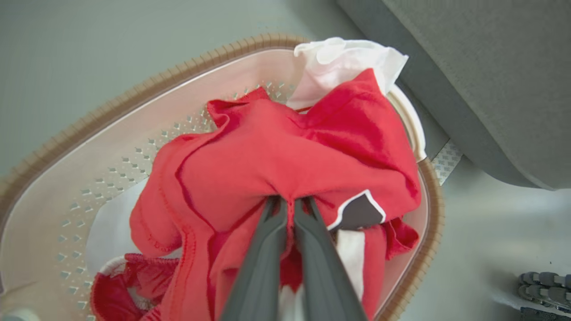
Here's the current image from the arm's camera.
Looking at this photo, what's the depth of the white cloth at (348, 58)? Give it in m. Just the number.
0.157
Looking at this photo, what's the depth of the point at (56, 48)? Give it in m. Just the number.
0.288
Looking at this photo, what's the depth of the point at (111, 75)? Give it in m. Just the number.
0.299
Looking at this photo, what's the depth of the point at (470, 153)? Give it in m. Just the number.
0.331
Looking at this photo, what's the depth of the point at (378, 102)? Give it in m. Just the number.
0.126
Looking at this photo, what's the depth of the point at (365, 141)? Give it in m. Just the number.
0.125
